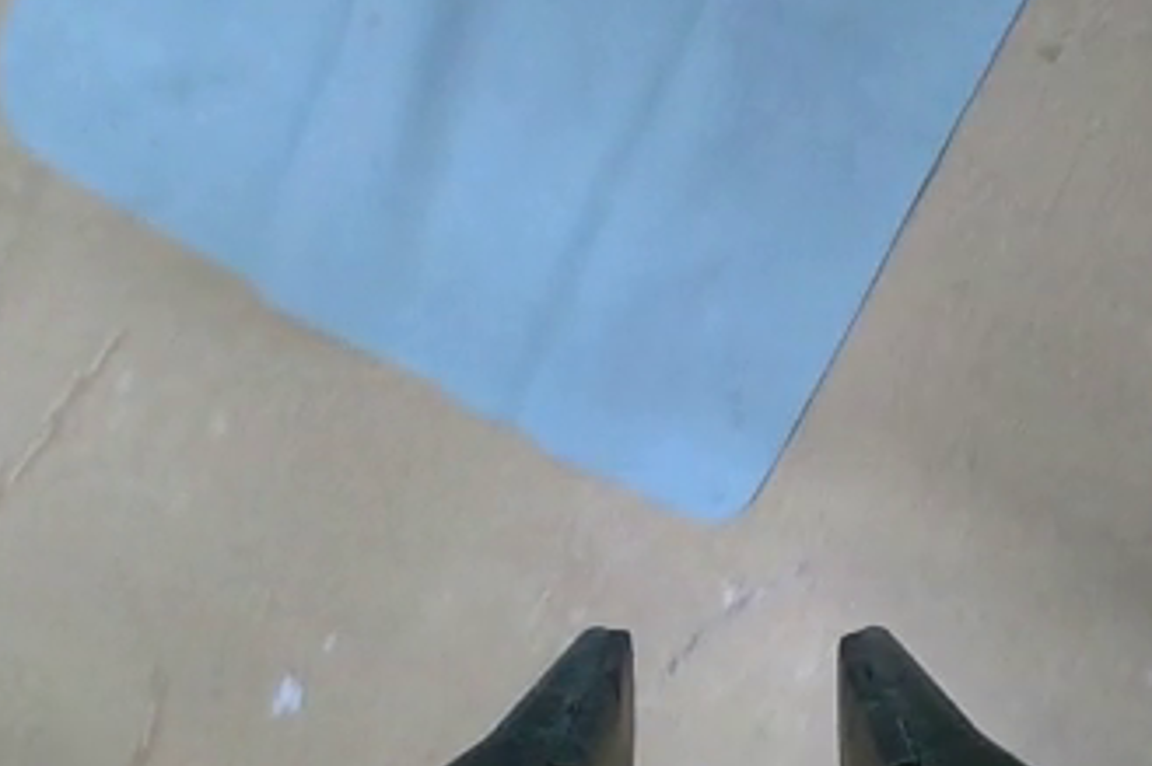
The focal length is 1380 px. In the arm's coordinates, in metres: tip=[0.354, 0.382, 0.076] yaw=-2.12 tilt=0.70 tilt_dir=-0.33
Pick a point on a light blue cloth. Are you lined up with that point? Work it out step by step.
Light blue cloth: pixel (537, 8)
Where the gripper would land if lowered straight down: (809, 533)
Offset right in the picture ≈ -0.038 m
Offset up in the picture ≈ 0.076 m
Picture right, in the arm's axes = (cos(yaw), sin(yaw)) = (cos(-2.12), sin(-2.12)) = (-0.522, -0.853)
Picture up, in the arm's axes = (-sin(yaw), cos(yaw)) = (0.853, -0.522)
Move = offset right × picture right + offset up × picture up = -0.038 × (-0.522, -0.853) + 0.076 × (0.853, -0.522) = (0.085, -0.007) m
Goal = tip + move = (0.354, 0.382) + (0.085, -0.007) = (0.439, 0.375) m
Length of the move = √(0.085² + (-0.007)²) = 0.085 m
Lined up (within 0.02 m)? 0.085 ≥ 0.02, so no
